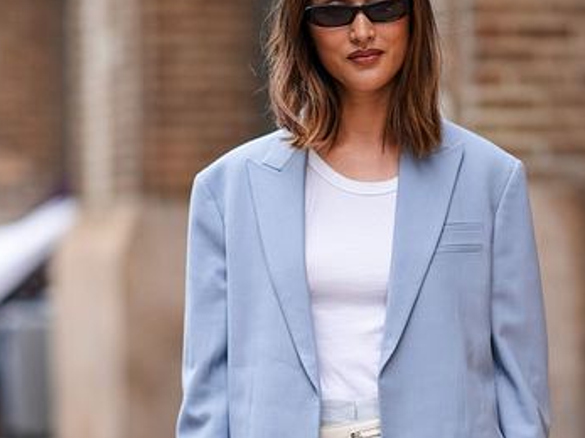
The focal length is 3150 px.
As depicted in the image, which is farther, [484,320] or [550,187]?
[550,187]

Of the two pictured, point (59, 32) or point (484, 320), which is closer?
point (484, 320)

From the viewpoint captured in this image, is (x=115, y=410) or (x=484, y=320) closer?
(x=484, y=320)

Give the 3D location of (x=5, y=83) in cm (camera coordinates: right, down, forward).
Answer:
(-201, -95, 2215)

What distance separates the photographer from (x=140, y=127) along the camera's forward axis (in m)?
16.0

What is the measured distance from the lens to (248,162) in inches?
208

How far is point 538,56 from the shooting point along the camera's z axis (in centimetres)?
1156

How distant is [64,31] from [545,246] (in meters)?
11.1

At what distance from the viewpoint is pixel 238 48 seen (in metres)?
16.2

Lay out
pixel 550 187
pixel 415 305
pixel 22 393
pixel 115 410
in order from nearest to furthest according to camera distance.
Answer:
pixel 415 305, pixel 550 187, pixel 115 410, pixel 22 393

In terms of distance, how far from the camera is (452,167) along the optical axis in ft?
17.0

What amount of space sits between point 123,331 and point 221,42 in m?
1.58

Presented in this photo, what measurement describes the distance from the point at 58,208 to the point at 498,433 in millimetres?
16139

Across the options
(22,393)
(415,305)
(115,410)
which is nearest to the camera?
(415,305)

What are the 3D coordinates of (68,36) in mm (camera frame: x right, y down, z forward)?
(-1590, -1297, 22368)

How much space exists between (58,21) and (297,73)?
17239 mm

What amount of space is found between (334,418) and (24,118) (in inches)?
686

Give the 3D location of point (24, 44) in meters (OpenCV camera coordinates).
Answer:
(-1.88, -1.23, 22.17)

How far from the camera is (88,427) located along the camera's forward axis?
54.8 feet

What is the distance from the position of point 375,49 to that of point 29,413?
14.4 m

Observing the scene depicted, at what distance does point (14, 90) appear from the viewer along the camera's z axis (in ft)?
73.0

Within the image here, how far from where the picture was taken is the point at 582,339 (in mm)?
11848

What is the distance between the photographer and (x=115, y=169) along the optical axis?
1651 centimetres
